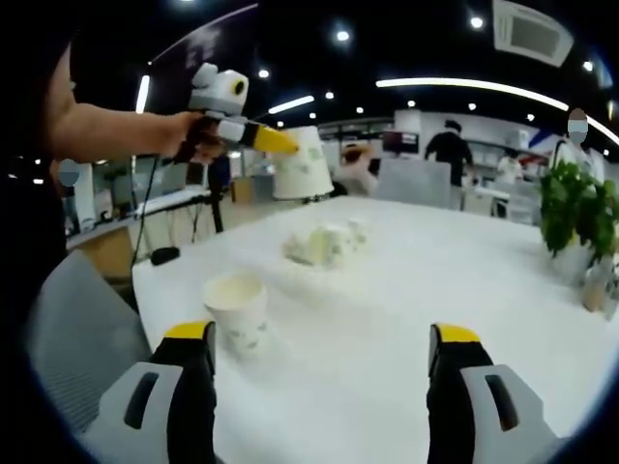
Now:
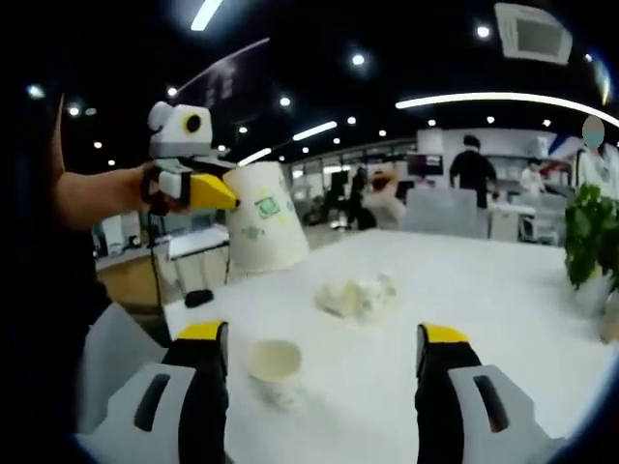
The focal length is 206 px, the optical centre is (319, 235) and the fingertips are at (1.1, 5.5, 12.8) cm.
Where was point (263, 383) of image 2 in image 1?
[221, 316]
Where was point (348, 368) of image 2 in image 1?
[316, 312]
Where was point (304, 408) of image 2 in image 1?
[268, 354]
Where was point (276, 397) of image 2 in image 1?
[236, 338]
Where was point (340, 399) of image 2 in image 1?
[309, 344]
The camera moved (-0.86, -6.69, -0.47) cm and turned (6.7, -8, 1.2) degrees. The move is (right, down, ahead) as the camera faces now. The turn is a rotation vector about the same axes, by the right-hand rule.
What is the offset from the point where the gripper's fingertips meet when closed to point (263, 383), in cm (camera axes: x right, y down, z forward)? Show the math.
Match in image 1: (221, 316)
Lens distortion: too large to triangulate
Depth by eye: about 17.9 cm
Right of the camera: about -6.2 cm
Down from the camera: about 16.5 cm
Offset = (right, down, depth) - fingertips = (-6.2, 16.5, 17.9) - (1.1, 5.5, 12.8) = (-7.3, 11.0, 5.1) cm
If I closed now, would that point be between the fingertips? no
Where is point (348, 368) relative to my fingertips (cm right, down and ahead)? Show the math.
Match in image 1: (316, 312)
Lens distortion: too large to triangulate
Depth by eye: about 27.8 cm
Right of the camera: about 4.7 cm
Down from the camera: about 21.5 cm
Offset = (right, down, depth) - fingertips = (4.7, 21.5, 27.8) - (1.1, 5.5, 12.8) = (3.6, 16.0, 15.0) cm
If I closed now, would that point be between the fingertips? no
